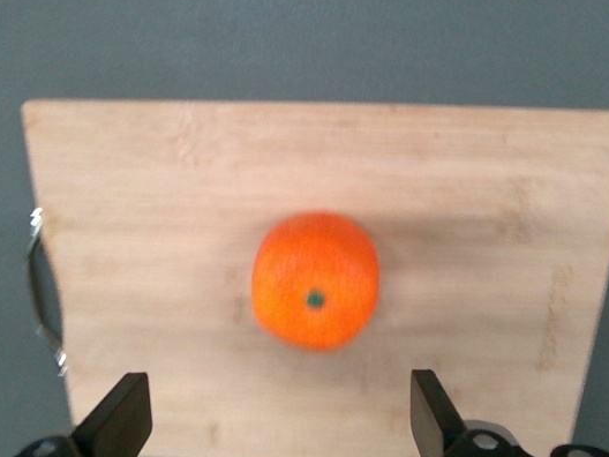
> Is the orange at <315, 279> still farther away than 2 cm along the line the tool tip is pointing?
yes
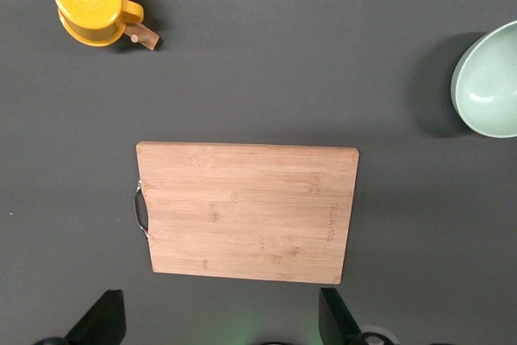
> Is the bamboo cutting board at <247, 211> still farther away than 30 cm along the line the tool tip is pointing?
yes
